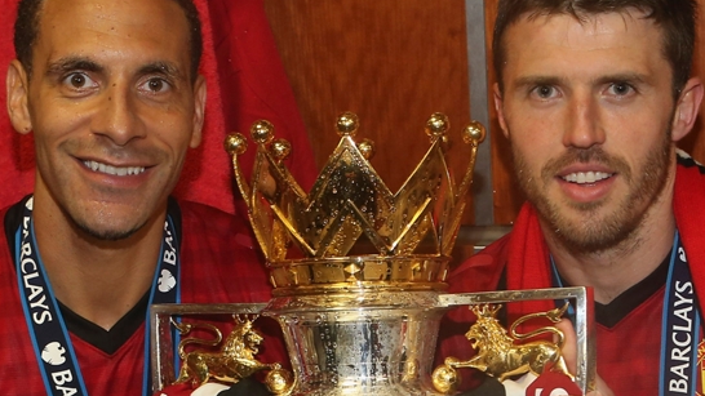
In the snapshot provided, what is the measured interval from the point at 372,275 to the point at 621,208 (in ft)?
1.33

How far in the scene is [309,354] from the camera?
1.09m

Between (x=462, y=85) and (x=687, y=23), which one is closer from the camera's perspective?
(x=687, y=23)

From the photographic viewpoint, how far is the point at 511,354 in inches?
41.8

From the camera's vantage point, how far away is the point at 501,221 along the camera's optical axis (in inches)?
69.5

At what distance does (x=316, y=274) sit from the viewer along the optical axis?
109cm

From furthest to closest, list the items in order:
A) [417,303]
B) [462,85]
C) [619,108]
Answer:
[462,85]
[619,108]
[417,303]

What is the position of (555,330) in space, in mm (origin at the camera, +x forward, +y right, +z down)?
(1059, 183, 120)

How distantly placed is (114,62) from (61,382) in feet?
1.27

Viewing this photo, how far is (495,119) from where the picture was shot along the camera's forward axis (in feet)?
5.68

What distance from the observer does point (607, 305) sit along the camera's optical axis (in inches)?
56.7

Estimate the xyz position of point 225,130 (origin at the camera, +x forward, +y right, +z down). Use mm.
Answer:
(1665, -179, -95)

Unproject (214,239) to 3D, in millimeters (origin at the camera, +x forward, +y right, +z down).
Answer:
(1577, -183, 55)

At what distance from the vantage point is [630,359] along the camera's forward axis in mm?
1395

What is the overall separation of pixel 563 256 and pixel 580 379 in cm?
45

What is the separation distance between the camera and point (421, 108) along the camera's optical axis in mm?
1765

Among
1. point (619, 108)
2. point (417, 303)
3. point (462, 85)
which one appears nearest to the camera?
point (417, 303)

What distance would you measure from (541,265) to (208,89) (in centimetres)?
52

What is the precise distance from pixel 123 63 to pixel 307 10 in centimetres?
51

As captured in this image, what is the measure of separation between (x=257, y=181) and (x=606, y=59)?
1.42ft

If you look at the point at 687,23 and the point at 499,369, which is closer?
the point at 499,369

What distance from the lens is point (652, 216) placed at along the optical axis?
1.43m
